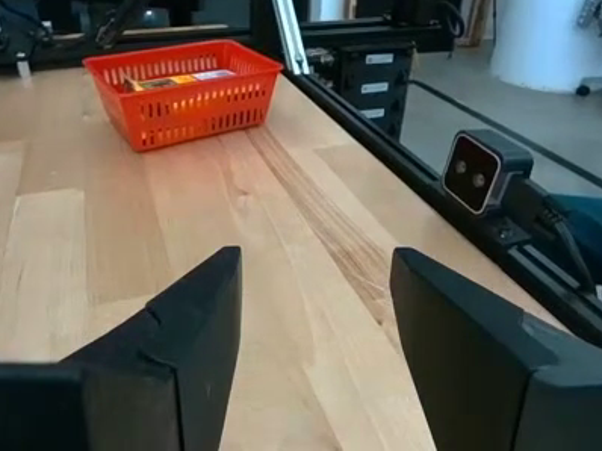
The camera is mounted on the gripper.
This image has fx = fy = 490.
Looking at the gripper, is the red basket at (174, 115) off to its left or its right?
left

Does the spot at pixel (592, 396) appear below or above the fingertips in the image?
below

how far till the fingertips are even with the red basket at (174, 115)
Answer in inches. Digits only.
14.4

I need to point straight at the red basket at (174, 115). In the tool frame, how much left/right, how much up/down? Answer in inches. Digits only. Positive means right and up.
(-4.0, -1.7)

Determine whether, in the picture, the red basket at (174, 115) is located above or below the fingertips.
above

